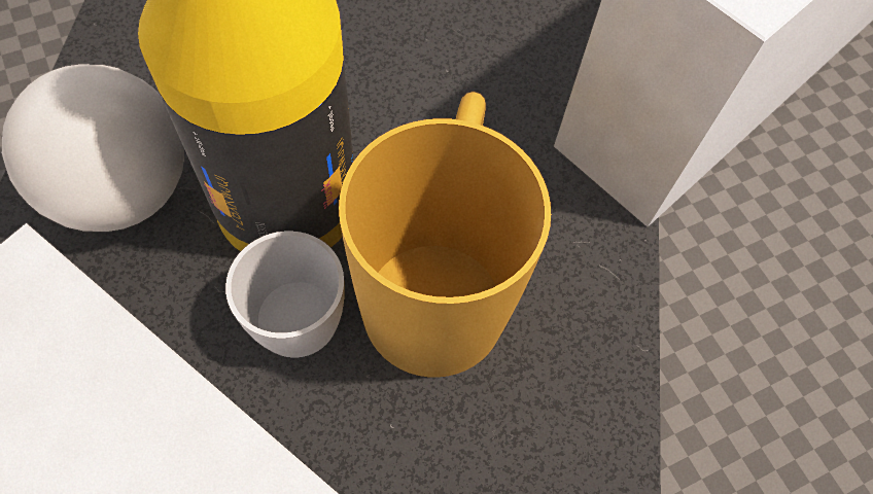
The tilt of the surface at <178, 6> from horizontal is 59°.
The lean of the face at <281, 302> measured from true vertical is 90°.
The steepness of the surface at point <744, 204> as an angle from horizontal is 0°.
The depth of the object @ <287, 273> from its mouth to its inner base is 4 cm.
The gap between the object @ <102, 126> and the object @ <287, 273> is 5 cm.
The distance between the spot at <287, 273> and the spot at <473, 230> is 8 cm.
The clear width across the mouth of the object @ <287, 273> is 4 cm.
